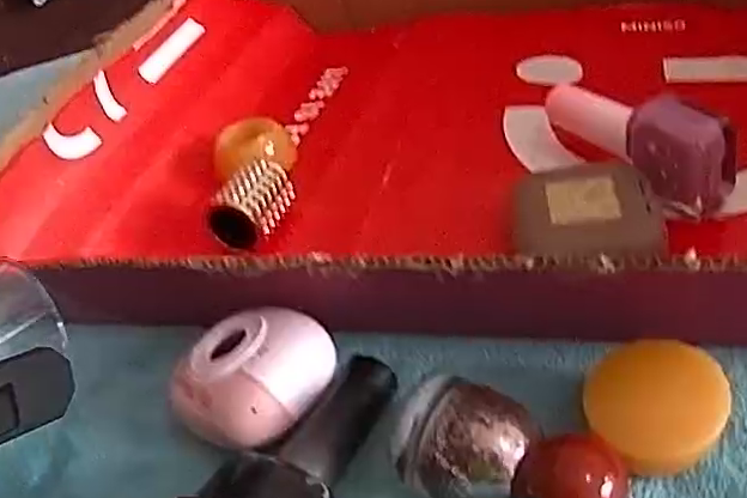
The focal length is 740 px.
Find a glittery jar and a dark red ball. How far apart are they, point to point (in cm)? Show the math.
Glittery jar: pixel (461, 436), depth: about 16.8 cm
Dark red ball: pixel (575, 479), depth: about 15.4 cm
Gap across the image: about 2.5 cm
Depth gap = 16.8 - 15.4 = 1.4 cm
Total distance = sqrt(gap across the image^2 + depth gap^2) = sqrt(2.5^2 + 1.4^2) = 2.9 cm
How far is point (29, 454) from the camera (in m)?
0.234
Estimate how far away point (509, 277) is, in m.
0.180
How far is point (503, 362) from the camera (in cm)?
21.1
